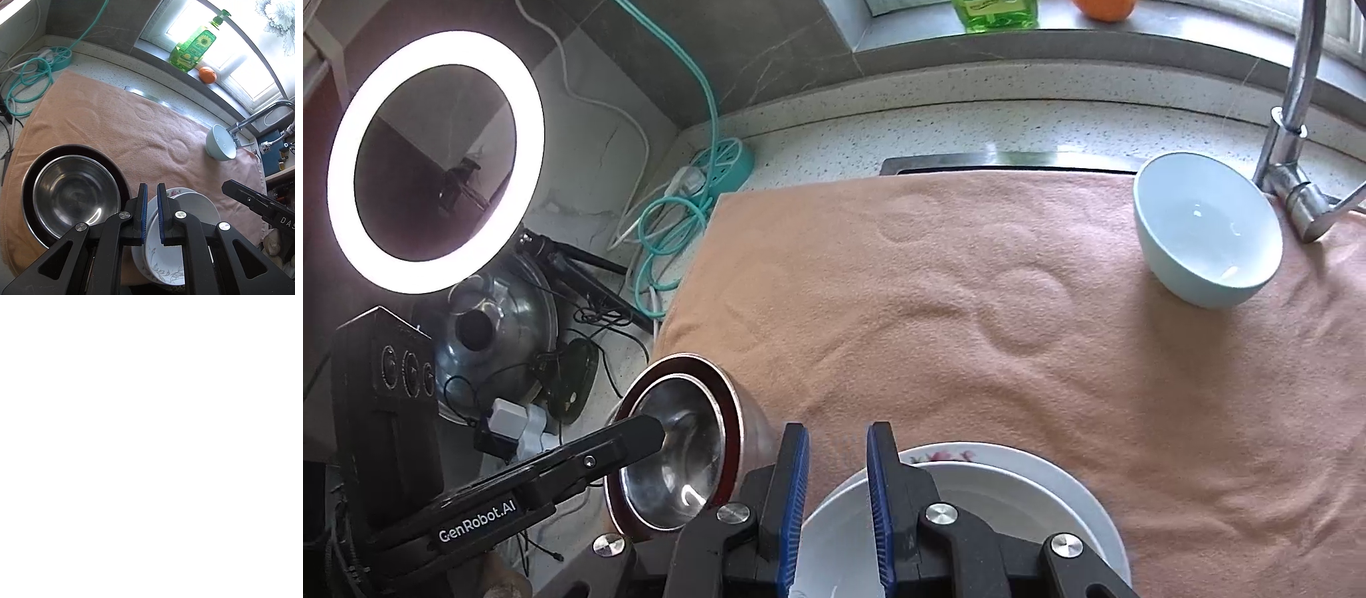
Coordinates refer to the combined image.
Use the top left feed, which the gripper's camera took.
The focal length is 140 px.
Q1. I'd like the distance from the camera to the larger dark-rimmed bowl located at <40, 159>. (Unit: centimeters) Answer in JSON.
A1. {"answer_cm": 13.8}

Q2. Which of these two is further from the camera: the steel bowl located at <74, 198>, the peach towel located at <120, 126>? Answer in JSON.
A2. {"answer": "peach towel"}

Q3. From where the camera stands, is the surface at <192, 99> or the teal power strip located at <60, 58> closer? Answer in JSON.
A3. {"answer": "teal power strip located at <60, 58>"}

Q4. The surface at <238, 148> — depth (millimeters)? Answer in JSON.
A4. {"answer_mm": 457}

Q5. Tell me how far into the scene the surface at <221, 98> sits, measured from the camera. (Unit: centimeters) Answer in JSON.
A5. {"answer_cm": 51.7}

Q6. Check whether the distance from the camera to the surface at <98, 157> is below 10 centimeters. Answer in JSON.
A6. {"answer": false}

